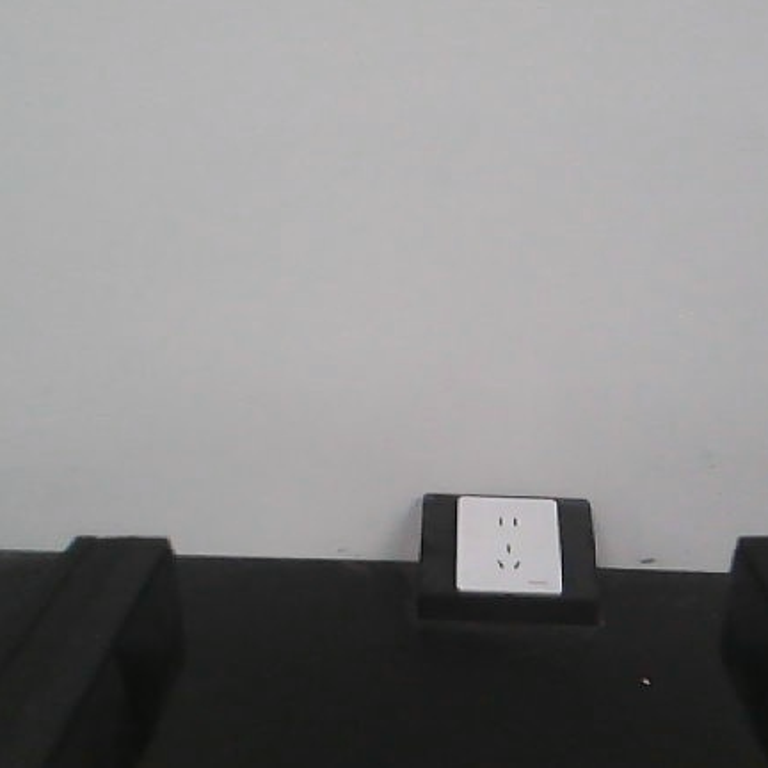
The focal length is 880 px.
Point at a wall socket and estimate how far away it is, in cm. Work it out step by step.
Position in the image: (509, 544)
Opposite edges: (457, 545), (560, 545)
Size in the image = 560 − 457 = 103 px
Actual size ≈ 8.7 cm
Depth = focal length × actual size / size in the image = 880 × 8.7 / 103 = 74.3 cm
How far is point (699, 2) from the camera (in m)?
0.66
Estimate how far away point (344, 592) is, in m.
0.76
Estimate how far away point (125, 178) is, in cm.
69.9
